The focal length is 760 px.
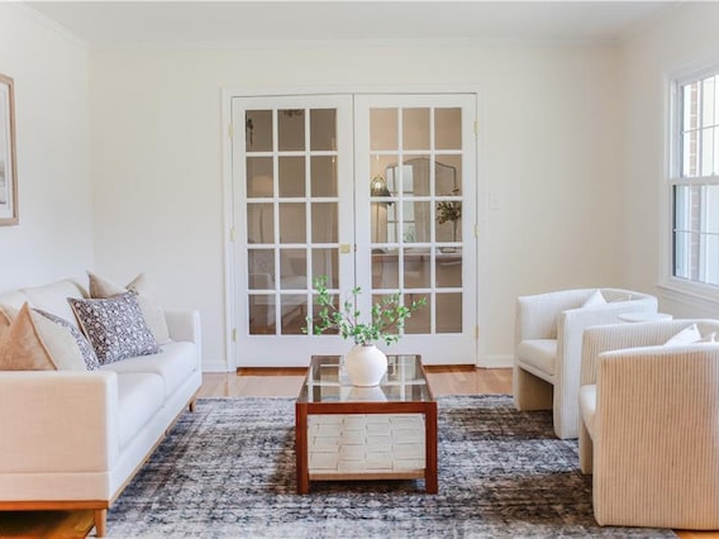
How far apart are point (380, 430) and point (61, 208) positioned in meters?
2.67

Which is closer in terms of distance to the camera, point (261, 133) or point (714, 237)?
point (714, 237)

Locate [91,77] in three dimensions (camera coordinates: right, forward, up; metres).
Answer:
(-1.98, 5.66, 1.42)

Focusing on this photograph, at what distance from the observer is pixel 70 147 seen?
5297 mm

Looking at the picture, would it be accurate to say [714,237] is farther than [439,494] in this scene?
Yes

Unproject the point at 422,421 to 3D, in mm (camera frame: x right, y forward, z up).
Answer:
(354, 4317, -861)

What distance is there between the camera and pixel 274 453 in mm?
3839

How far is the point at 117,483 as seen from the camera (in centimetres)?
294

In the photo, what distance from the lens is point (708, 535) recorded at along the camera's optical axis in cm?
287

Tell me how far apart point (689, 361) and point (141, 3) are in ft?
11.8

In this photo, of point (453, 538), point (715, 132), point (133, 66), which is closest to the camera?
point (453, 538)

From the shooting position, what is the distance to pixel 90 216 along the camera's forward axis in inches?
225

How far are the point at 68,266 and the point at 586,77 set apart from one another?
3987 mm

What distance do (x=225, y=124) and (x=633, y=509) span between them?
399cm

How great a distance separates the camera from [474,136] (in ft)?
18.8

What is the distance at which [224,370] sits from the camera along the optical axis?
5.83 meters

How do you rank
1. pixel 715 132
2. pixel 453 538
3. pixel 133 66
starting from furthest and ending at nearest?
pixel 133 66 → pixel 715 132 → pixel 453 538

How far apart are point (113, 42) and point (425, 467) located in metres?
3.95

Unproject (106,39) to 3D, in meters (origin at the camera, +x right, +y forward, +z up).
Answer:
(-1.81, 5.49, 1.65)

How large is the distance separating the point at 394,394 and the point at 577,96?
3.29 meters

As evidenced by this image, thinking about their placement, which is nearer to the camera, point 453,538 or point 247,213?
point 453,538

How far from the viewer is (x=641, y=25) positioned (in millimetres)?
5198

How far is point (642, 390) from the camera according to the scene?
9.32 ft
